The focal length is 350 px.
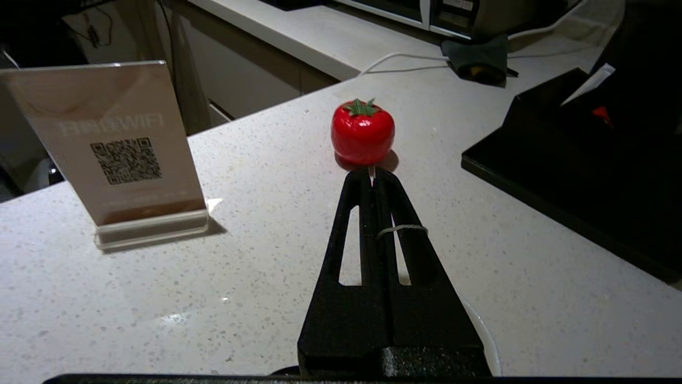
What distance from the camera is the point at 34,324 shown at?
0.859 ft

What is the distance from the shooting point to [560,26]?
852mm

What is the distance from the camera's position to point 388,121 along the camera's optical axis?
394 millimetres

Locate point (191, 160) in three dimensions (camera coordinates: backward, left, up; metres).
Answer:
(-0.306, 0.132, 0.033)

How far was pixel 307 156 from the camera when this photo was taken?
43.4cm

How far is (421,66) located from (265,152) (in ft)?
1.239

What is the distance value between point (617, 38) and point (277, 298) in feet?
1.667

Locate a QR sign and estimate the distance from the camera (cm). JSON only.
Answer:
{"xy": [114, 144], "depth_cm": 27.7}

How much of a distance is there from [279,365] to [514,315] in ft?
0.639

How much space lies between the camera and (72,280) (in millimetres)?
291

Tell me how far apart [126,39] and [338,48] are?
111.2cm

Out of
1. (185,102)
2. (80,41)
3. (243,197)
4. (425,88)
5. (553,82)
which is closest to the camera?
(243,197)

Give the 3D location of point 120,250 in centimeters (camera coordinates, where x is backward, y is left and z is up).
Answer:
(-31.5, 20.2, -4.8)

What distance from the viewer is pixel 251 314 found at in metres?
0.279

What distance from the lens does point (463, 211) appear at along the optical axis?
37.8 centimetres

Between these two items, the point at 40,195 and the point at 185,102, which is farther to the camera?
the point at 185,102

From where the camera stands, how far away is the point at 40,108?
9.59 inches
